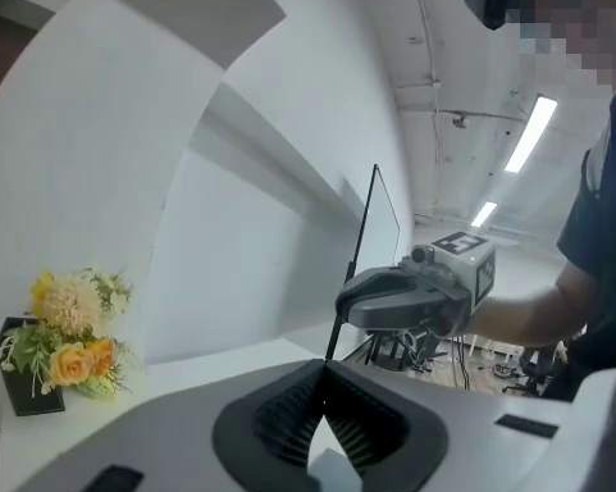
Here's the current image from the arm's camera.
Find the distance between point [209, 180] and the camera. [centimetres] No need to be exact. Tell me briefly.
The camera is separated from point [209, 180] by 60 centimetres.
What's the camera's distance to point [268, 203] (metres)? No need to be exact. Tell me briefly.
From the viewpoint of this photo, point [268, 203] is 0.83 metres away.
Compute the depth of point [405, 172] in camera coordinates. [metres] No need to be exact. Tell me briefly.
Point [405, 172] appears at a camera distance of 2.81 metres.
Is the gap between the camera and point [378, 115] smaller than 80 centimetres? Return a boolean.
false
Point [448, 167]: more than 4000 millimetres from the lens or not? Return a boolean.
false
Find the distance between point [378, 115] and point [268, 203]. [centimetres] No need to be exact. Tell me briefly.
Between point [378, 115] and point [268, 203], the distance is 134 centimetres.
